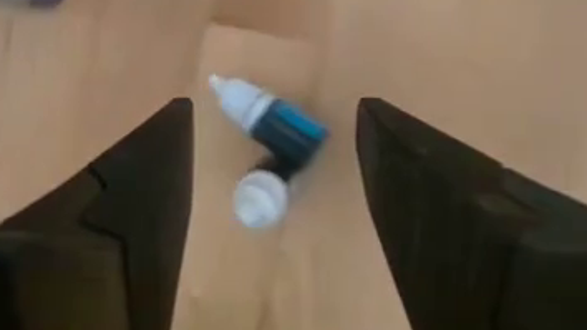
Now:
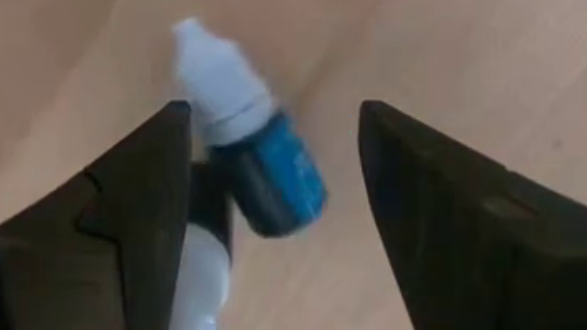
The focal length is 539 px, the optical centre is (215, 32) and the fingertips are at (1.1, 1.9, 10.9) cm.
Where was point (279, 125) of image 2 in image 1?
[277, 106]
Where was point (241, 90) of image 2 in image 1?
[249, 94]
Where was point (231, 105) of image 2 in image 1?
[246, 104]
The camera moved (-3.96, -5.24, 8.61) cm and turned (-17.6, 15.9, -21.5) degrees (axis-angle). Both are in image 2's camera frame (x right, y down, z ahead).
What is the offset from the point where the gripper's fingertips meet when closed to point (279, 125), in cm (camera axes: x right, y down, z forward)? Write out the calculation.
In image 1: (277, 106)
Lens distortion: small
Corrected for the turn = (277, 106) rotated by (17.6, -15.9, 21.5) degrees = (128, -69)
Disparity in y = -69 − 125 = -194 px
Pixels from centre = -69 − 32 = -101 px
Depth = (focal length × move down − pixels from centre × move ahead) ÷ disparity = (539 × (-5.24) − (-101) × 8.61) ÷ (-194) = (-2824.36 − (-869.61)) ÷ (-194) = -1954.75 ÷ (-194) = 10.1 cm
Right of the camera = (x − centre x) × depth ÷ focal length = (279 − 215) × 10.1 ÷ 539 = 1.2 cm
Down from the camera = (y − centre y) × depth ÷ focal length = (125 − 32) × 10.1 ÷ 539 = 1.7 cm
Offset = (right, down, depth) − fingertips = (1.2, 1.7, 10.1) − (1.1, 1.9, 10.9) = (0.1, -0.2, -0.8) cm
Would the fingertips close on that exact spot? yes
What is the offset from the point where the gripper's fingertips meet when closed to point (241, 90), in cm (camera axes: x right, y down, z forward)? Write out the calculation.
In image 1: (249, 94)
Lens distortion: small
Corrected for the turn = (249, 94) rotated by (17.6, -15.9, 21.5) degrees = (105, -91)
Disparity in y = -91 − 90 = -181 px
Pixels from centre = -91 − 32 = -123 px
Depth = (focal length × move down − pixels from centre × move ahead) ÷ disparity = (539 × (-5.24) − (-123) × 8.61) ÷ (-181) = (-2824.36 − (-1059.03)) ÷ (-181) = -1765.33 ÷ (-181) = 9.8 cm
Right of the camera = (x − centre x) × depth ÷ focal length = (241 − 215) × 9.8 ÷ 539 = 0.5 cm
Down from the camera = (y − centre y) × depth ÷ focal length = (90 − 32) × 9.8 ÷ 539 = 1.1 cm
Offset = (right, down, depth) − fingertips = (0.5, 1.1, 9.8) − (1.1, 1.9, 10.9) = (-0.6, -0.8, -1.1) cm
Would the fingertips close on that exact spot? maybe
